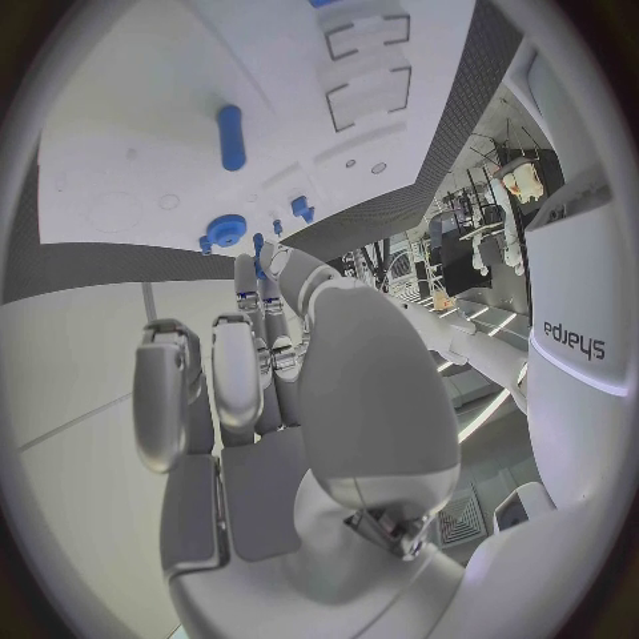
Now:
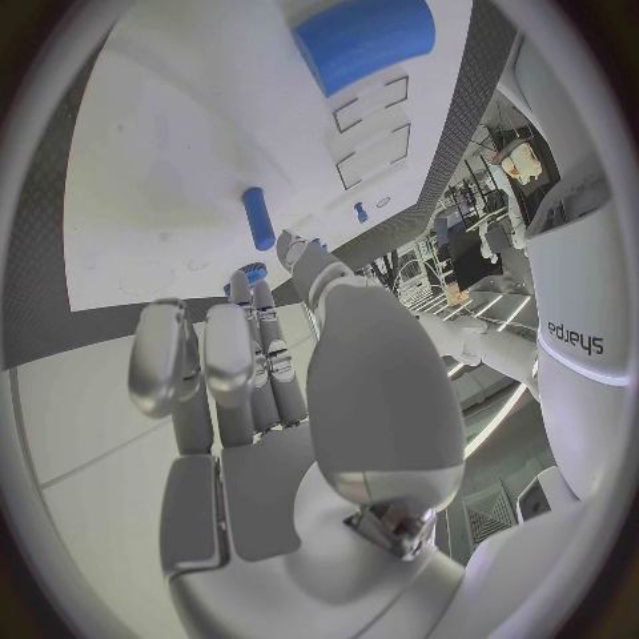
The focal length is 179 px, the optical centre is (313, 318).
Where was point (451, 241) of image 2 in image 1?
[444, 247]
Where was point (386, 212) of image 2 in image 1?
[381, 184]
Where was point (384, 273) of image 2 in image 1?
[374, 262]
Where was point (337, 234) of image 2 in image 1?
[327, 198]
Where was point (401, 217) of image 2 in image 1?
[395, 200]
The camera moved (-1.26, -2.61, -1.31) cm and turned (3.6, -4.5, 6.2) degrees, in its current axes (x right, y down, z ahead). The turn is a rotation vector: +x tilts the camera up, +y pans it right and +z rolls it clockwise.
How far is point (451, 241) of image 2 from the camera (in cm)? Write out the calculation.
In image 1: (444, 247)
Lens distortion: too large to triangulate
Depth by eye: about 210.6 cm
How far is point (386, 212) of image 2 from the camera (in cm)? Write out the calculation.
In image 1: (381, 184)
Lens distortion: too large to triangulate
Depth by eye: about 28.0 cm
